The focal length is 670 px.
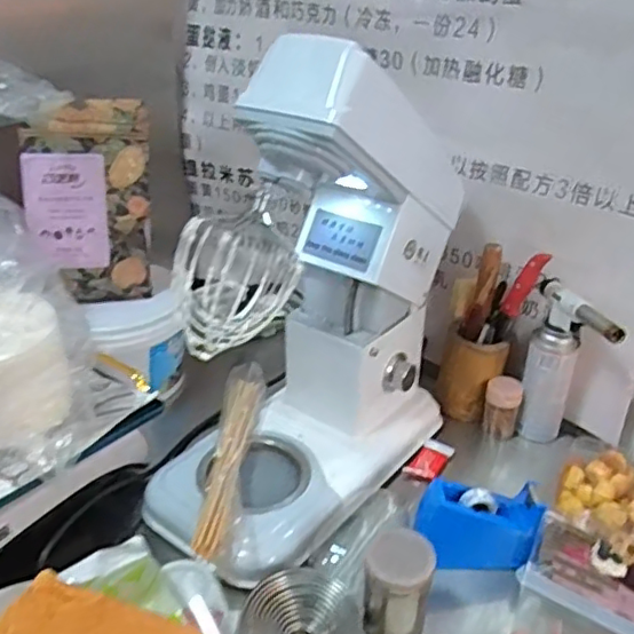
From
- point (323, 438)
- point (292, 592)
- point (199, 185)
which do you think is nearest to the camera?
point (292, 592)

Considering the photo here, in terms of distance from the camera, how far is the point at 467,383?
0.972 m

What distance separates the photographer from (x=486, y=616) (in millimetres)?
794

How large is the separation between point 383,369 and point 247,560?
300 mm

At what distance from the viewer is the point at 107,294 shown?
0.968 metres

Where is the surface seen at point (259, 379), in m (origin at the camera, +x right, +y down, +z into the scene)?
(-0.081, 0.088, 0.937)

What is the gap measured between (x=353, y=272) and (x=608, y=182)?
34.0 cm

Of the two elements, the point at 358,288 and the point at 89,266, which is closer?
the point at 358,288

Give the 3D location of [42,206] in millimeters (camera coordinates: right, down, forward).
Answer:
(-368, -148, 897)

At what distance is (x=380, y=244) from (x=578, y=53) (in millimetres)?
336

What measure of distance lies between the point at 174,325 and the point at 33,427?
0.976 ft

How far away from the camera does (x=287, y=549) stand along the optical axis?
75.6 centimetres

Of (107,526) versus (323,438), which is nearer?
(107,526)

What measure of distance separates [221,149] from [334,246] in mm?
448

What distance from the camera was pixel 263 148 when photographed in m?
0.688

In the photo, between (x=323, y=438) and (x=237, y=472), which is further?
(x=323, y=438)

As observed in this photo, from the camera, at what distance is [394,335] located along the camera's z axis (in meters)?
0.881

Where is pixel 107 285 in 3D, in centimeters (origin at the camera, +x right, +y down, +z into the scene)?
(-30.1, -4.5, 95.8)

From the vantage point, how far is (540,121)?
866 millimetres

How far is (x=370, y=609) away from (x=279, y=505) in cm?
17.0

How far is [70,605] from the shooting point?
599mm

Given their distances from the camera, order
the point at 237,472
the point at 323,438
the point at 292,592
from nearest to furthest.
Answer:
the point at 292,592 → the point at 237,472 → the point at 323,438

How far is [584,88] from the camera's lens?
2.686 feet
